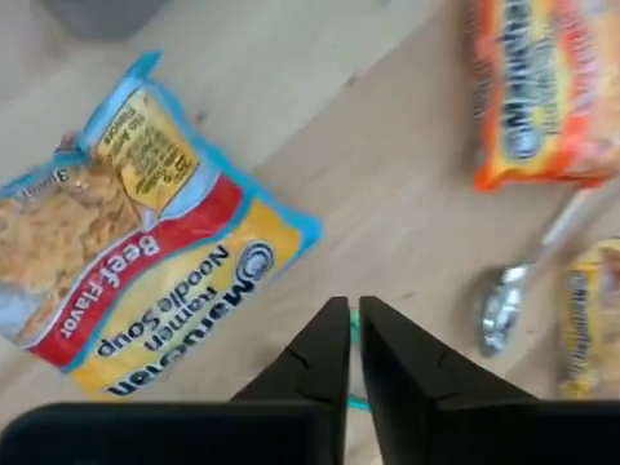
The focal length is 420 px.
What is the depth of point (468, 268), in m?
0.276
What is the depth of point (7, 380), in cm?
19.5
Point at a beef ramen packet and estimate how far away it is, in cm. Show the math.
Location: (102, 279)
Edge pixels: (38, 167), (189, 348)
Size in the image = sqrt((189 - 38)**2 + (348 - 167)**2) = 236 px
Physical size ~ 9.5 cm
Depth = focal length * physical size / size in the image = 420 * 9.5 / 236 = 16.9 cm
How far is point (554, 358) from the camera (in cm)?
31.7
